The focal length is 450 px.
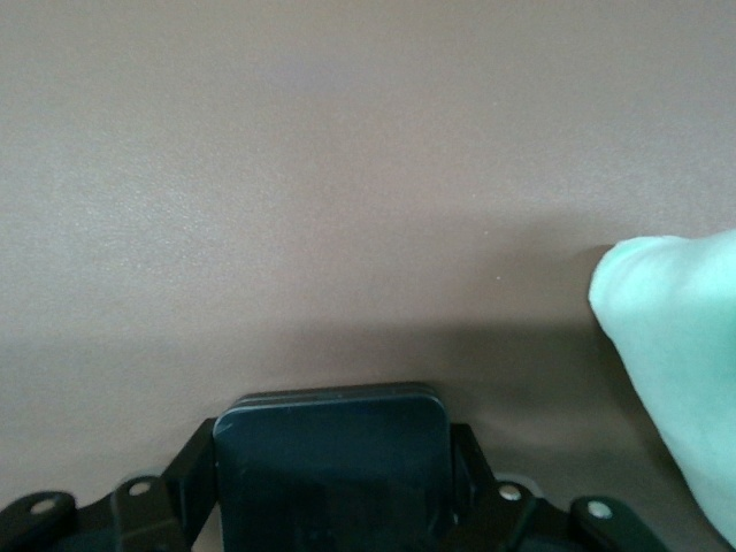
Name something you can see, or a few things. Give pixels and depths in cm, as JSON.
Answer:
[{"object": "black phone", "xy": [331, 444], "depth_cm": 13.0}]

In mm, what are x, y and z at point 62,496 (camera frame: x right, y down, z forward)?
(-76, 54, 108)

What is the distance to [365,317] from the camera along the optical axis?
0.509 feet

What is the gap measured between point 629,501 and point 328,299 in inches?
5.05

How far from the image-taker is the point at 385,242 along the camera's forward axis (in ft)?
0.514

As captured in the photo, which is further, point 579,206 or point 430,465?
point 579,206

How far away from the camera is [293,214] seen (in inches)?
6.12

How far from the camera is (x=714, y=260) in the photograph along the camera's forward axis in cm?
11.1

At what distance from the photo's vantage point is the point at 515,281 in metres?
0.158

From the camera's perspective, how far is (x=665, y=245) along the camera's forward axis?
0.139 meters

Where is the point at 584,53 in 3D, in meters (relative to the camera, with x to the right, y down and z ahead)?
(0.079, -0.083, 0.163)

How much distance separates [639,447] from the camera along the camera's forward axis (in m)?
0.157

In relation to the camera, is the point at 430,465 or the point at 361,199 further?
the point at 361,199

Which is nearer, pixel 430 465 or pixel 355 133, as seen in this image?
pixel 430 465

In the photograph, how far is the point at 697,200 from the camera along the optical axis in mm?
163

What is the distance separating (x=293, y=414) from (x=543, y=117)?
13.4 cm

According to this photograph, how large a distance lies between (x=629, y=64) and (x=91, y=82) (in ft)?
0.638

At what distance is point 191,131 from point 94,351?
0.271ft
